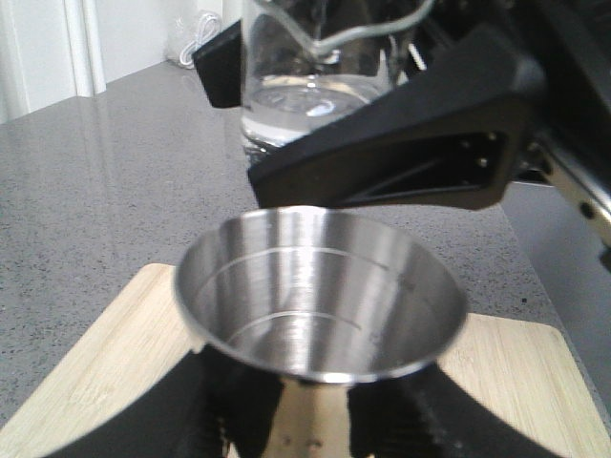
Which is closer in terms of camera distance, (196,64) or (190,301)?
(190,301)

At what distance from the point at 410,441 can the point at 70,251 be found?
0.346m

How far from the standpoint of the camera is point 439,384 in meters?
0.085

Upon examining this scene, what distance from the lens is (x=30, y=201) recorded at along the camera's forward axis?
431 millimetres

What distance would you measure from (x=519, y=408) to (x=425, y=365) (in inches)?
7.53

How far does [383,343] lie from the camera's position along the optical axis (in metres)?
0.131

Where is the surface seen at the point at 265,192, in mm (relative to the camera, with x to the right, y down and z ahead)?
(-10, -5, 121)

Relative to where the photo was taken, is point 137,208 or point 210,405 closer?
point 210,405

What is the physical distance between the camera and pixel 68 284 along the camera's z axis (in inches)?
12.84

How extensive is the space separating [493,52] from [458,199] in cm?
4.6

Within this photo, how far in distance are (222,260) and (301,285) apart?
0.027 meters

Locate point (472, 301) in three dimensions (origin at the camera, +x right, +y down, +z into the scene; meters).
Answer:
(0.121, 0.066, 0.345)

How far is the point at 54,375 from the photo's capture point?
23.2 cm

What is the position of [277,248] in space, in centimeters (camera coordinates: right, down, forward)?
(-0.8, 1.1, 13.0)

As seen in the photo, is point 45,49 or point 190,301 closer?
point 190,301

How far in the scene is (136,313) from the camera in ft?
0.910

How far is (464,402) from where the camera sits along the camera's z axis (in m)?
0.079

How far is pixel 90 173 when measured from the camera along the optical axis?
49.9 centimetres

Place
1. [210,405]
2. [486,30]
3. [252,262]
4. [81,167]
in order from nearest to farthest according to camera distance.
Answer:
[210,405]
[486,30]
[252,262]
[81,167]

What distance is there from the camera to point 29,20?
647 millimetres

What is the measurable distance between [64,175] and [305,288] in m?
0.436

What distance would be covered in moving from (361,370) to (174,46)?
104.6 centimetres

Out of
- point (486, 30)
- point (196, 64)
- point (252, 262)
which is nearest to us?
point (486, 30)
